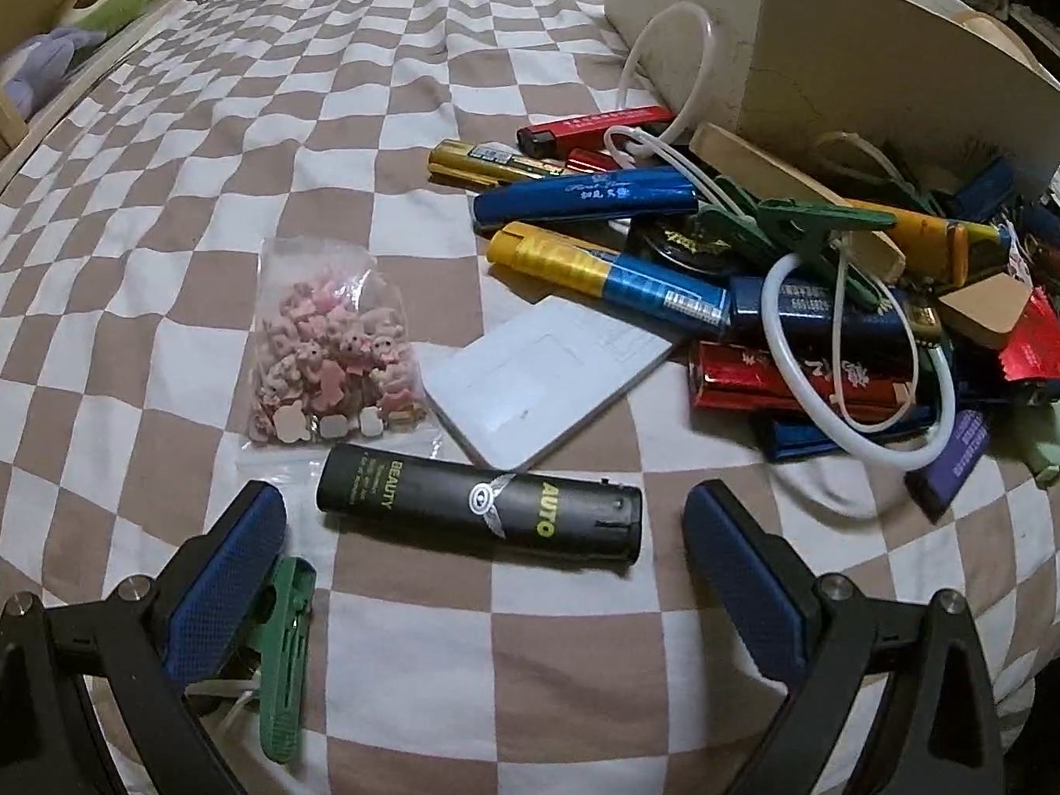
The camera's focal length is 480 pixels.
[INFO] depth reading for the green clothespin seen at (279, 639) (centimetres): 8.8
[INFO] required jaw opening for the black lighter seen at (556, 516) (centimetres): 1.7
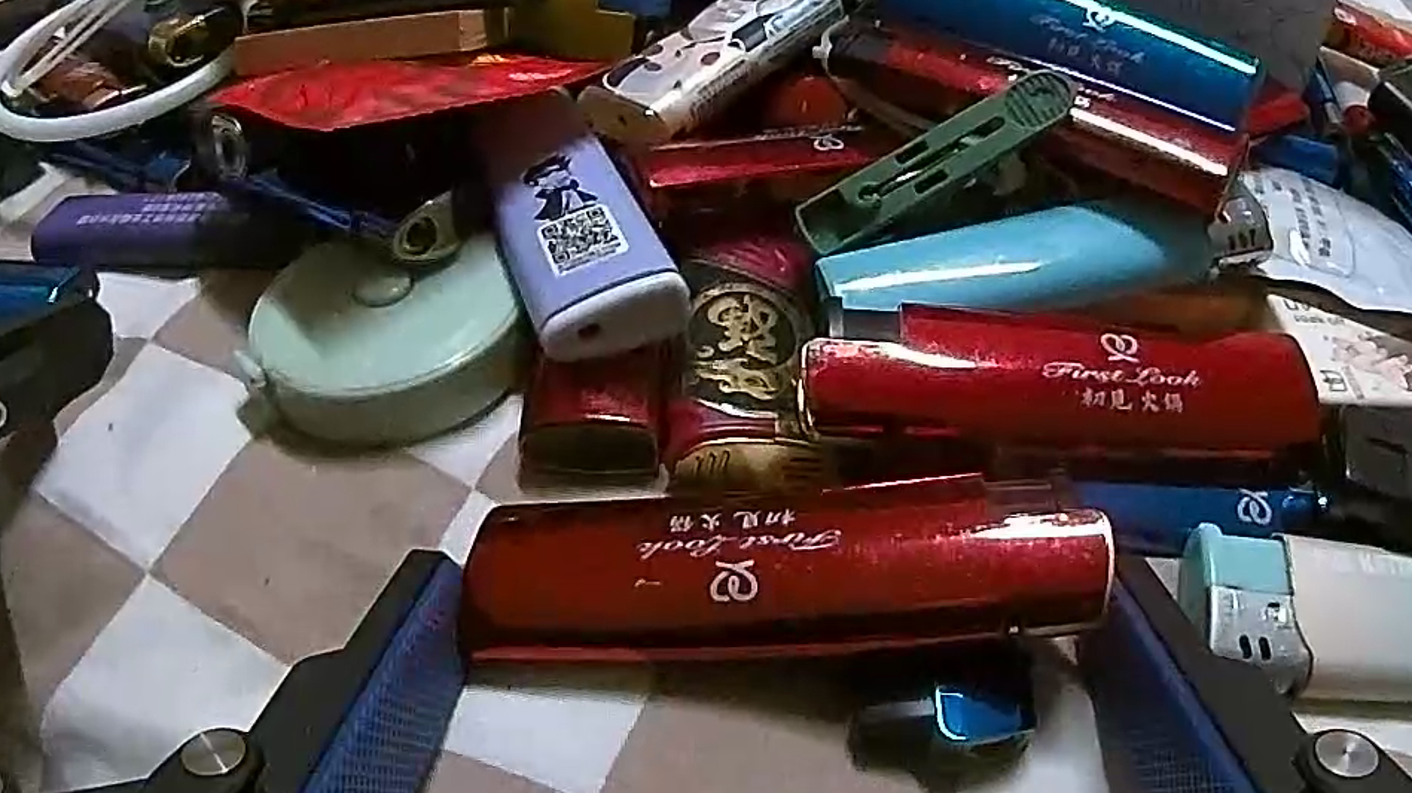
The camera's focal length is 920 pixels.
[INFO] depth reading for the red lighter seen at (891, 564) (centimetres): 10.4
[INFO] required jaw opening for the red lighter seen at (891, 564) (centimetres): 1.9
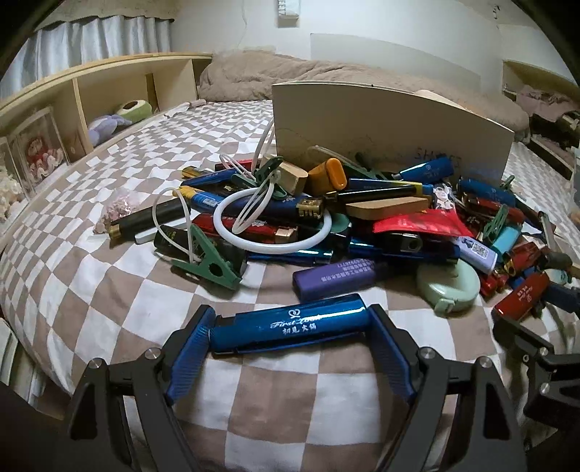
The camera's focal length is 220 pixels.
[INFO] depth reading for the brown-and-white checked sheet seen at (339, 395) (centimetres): 8.6
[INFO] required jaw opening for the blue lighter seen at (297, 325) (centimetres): 2.0
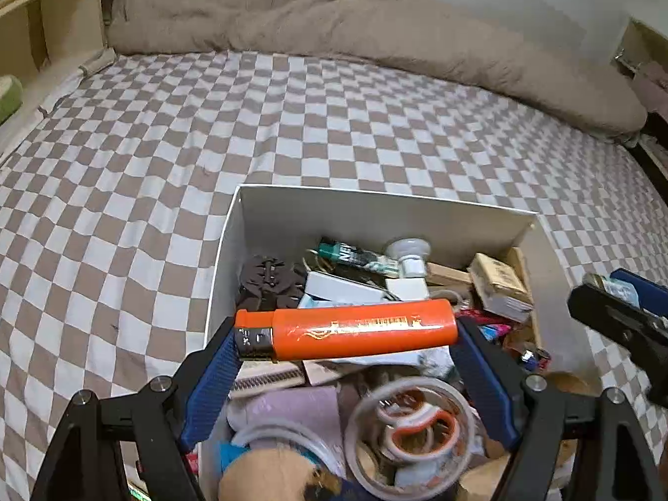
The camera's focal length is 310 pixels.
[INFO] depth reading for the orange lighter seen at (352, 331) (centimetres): 10.3
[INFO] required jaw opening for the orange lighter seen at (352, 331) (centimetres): 1.8
